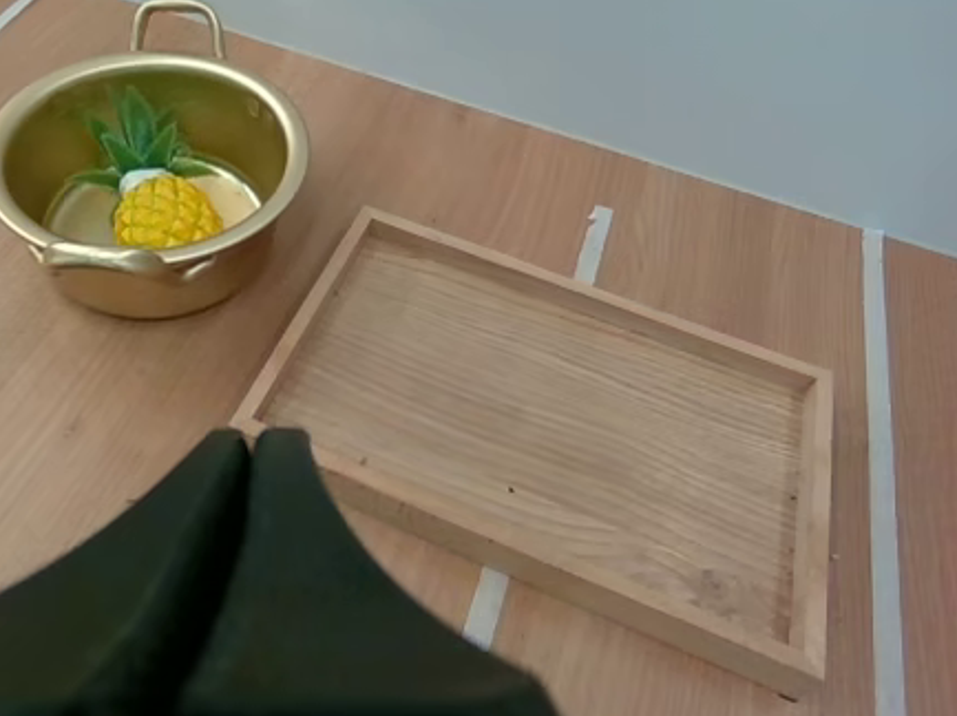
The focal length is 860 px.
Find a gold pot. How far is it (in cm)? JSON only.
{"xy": [109, 283], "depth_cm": 41.3}
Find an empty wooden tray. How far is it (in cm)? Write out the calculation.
Location: (558, 429)
Edge pixels: (295, 318), (829, 543)
Apparent size = √((829 - 295)² + (543 - 318)²) = 579 px
True size ≈ 26.0 cm
Depth = focal length · true size / apparent size = 860 · 26.0 / 579 = 38.6 cm
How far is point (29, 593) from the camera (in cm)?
6.9
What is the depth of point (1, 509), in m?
0.37
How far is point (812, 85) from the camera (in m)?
0.49
